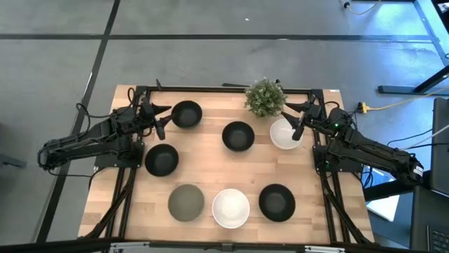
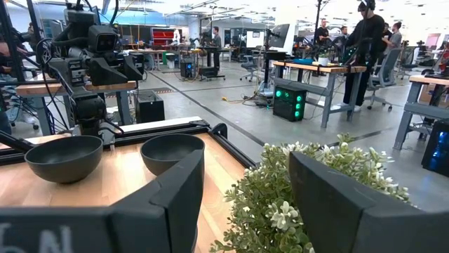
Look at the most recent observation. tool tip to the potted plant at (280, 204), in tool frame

3.9 cm right; 7.6 cm down; 6.4 cm forward

